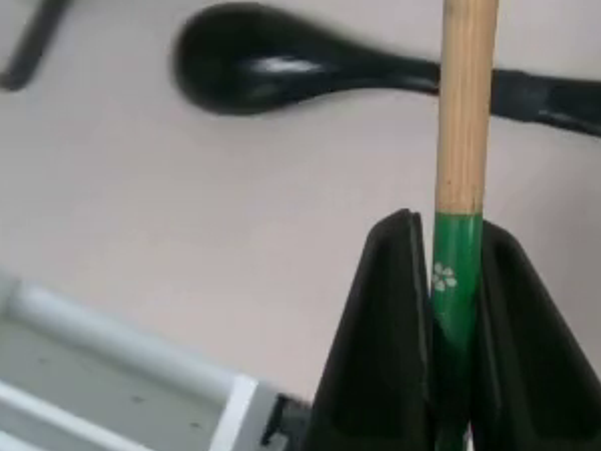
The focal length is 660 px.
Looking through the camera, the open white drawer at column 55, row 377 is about 659 mm away.
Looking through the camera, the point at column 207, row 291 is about 254 mm away.
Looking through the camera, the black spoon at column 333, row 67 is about 233 mm away.
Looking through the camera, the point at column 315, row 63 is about 234 mm away.
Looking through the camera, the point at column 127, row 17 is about 266 mm away.
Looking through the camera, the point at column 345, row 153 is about 246 mm away.
